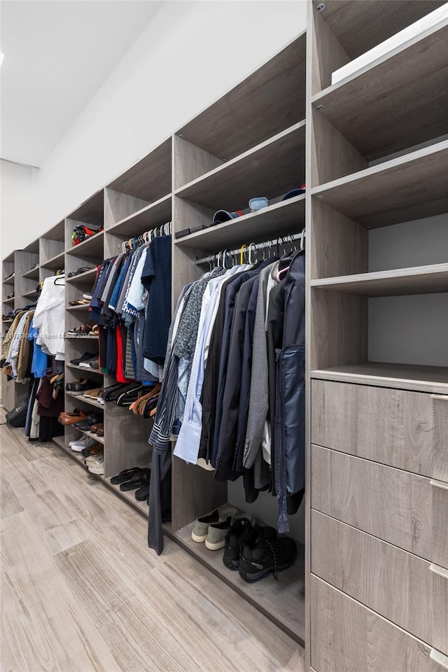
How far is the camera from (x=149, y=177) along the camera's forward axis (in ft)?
6.80

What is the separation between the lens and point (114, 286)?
78.2 inches

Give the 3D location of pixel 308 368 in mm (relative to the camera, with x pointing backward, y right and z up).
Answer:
(-1048, 270, -104)

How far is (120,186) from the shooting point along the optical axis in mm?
2215

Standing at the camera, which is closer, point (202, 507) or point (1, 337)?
point (202, 507)

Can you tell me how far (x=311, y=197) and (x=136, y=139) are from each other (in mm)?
2206

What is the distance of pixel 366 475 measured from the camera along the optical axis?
91 centimetres

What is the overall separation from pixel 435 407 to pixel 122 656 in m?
1.32

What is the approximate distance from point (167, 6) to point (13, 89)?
194 centimetres

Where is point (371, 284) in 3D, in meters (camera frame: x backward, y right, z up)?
(-0.97, 0.44, 0.15)

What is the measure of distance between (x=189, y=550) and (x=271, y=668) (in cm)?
64

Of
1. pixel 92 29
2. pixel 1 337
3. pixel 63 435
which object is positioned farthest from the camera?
pixel 1 337

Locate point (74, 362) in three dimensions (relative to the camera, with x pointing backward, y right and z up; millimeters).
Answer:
(-2857, -1304, -229)

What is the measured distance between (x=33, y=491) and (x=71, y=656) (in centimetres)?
144

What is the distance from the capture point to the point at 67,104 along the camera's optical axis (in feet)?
11.2

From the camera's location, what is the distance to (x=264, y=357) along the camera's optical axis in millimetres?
1107

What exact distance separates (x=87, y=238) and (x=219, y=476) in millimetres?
2262

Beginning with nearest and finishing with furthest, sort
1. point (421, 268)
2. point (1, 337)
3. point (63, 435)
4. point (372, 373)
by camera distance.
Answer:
point (421, 268)
point (372, 373)
point (63, 435)
point (1, 337)

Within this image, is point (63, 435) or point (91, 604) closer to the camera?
point (91, 604)

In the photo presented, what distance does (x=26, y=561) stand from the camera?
162cm

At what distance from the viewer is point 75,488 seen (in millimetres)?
2354

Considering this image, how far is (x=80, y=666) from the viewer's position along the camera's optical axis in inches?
43.4

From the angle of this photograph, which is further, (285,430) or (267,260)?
(267,260)
